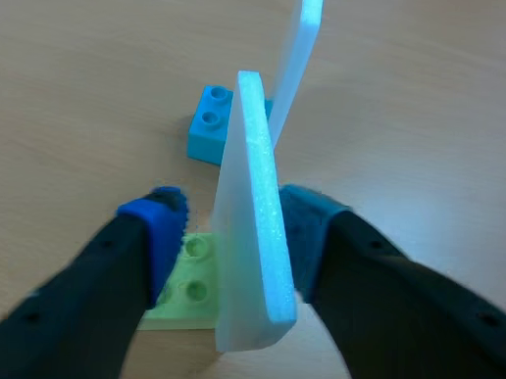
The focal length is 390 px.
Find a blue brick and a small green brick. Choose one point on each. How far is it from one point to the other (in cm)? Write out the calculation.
Blue brick: pixel (210, 121), depth ≈ 17.1 cm
Small green brick: pixel (197, 307), depth ≈ 14.1 cm
Gap in the image plane ≈ 7.3 cm
Depth gap = 17.1 - 14.1 = 3.0 cm
Total distance = √(gap in the image plane² + depth gap²) = √(7.3² + 3.0²) = 7.9 cm
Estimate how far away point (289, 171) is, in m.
0.185
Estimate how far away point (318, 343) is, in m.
0.147
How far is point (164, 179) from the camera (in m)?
0.175
